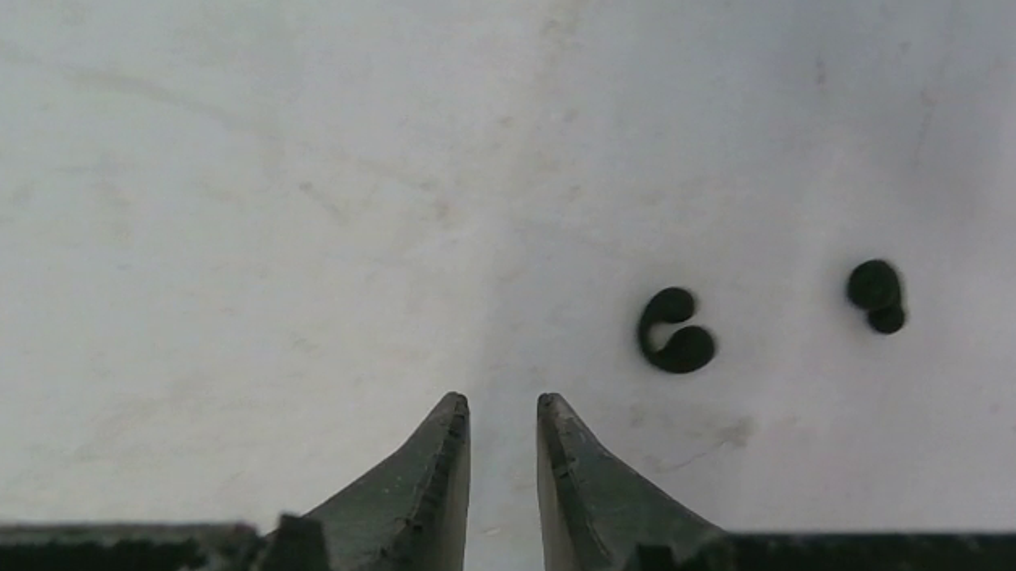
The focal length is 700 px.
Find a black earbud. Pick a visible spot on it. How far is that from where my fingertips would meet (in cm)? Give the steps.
Where the fingertips would meet: at (499, 408), depth ≈ 14.9 cm
Black earbud: at (685, 355), depth ≈ 21.6 cm
Ahead = object depth − fingertip depth = 21.6 − 14.9 = 6.7 cm
Right of the fingertips ≈ 5.7 cm
Down from the fingertips ≈ -0.8 cm
Distance = √(ahead² + right² + down²) = √(6.7² + 5.7² + (-0.8)²) = 8.8 cm
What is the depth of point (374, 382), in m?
0.19
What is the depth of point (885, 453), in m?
0.26
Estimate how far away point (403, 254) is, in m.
0.19
